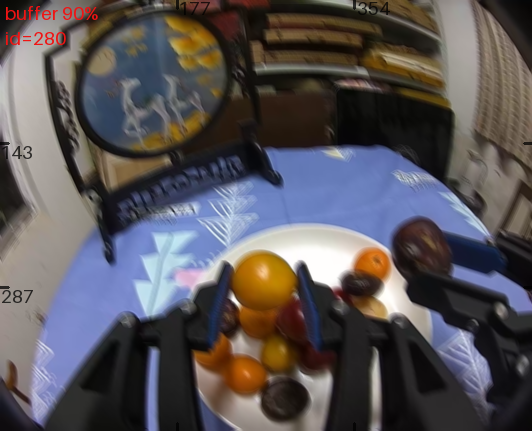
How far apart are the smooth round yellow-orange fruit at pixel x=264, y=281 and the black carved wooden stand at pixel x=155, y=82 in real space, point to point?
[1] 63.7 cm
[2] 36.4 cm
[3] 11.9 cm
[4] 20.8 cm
2
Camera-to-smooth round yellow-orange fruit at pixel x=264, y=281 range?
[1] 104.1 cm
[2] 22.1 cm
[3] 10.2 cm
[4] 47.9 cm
3
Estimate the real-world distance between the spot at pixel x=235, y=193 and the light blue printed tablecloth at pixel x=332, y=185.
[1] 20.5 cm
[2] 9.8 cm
1
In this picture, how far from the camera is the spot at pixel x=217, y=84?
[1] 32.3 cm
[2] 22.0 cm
1
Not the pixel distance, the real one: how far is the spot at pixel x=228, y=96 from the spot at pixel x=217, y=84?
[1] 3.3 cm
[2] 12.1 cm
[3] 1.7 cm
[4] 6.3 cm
1
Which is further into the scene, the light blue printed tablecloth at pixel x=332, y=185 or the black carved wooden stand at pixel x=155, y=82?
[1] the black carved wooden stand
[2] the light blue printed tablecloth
2
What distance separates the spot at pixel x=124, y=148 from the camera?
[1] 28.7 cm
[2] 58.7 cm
1
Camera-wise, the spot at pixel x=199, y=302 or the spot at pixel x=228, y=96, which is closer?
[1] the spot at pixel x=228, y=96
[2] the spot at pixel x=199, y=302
2
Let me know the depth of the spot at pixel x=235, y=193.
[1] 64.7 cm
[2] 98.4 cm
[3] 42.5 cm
3
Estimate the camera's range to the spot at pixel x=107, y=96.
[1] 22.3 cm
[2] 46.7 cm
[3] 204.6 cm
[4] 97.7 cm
1
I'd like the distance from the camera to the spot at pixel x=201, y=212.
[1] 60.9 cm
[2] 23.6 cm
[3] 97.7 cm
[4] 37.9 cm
4
